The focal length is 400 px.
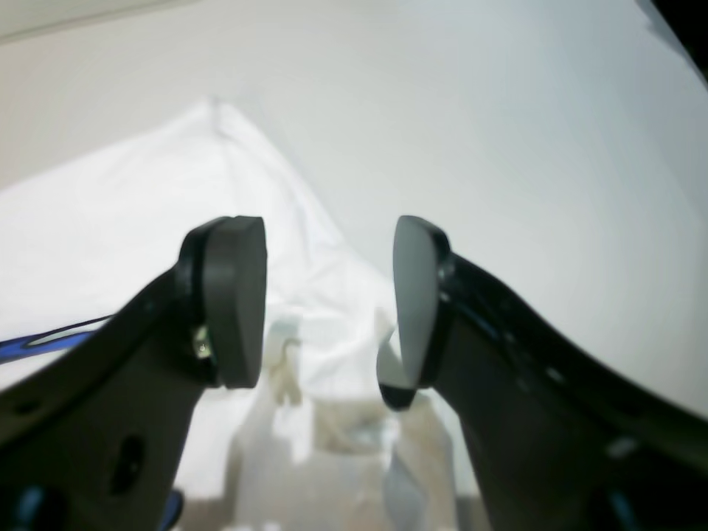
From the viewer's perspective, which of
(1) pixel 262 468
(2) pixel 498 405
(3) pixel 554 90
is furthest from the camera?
(3) pixel 554 90

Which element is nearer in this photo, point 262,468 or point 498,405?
point 498,405

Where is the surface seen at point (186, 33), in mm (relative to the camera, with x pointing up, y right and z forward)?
(158, -114, 273)

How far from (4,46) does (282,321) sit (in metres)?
0.26

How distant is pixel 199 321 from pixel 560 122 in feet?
0.94

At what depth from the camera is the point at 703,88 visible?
301mm

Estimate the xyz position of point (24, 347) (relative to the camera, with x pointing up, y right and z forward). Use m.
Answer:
(-0.044, -0.175, 0.211)

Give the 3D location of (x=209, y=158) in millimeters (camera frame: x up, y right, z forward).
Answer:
(65, -88, 247)

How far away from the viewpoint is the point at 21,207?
0.757 ft

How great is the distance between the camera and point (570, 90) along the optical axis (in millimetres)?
290

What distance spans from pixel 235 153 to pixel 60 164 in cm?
10.5

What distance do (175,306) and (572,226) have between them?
25.2cm

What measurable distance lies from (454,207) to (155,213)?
7.14 inches

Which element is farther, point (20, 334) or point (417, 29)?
point (417, 29)

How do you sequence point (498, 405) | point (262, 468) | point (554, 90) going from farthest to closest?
point (554, 90)
point (262, 468)
point (498, 405)

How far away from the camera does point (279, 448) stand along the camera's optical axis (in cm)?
20.8

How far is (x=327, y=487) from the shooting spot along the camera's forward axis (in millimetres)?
204

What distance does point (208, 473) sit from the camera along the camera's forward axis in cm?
20.3

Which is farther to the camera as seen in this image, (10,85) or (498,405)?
(10,85)

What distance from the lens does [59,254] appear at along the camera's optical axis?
0.23 meters

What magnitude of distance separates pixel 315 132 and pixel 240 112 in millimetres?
48

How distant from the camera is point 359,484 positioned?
0.671 ft

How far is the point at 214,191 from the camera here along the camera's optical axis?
24.4cm
